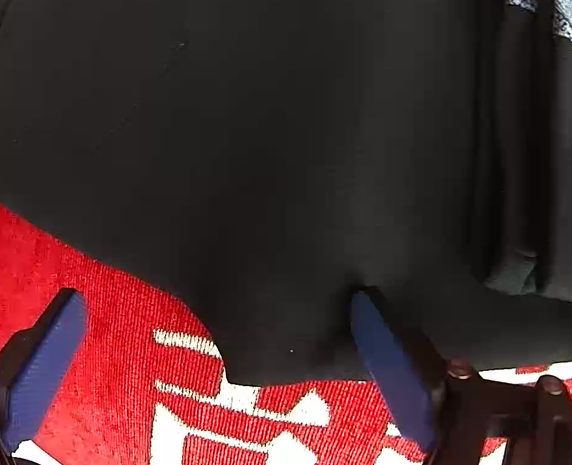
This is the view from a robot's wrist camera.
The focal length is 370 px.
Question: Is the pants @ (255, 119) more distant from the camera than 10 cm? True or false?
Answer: true

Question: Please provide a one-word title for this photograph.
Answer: Fabric

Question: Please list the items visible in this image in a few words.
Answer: Black garment, red and white patterned fabric, gripper fingers

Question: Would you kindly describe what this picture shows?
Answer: A black cloth item lies on a red textile with a white pattern, with the two blue-padded fingers of a gripper at the lower edge of the view.

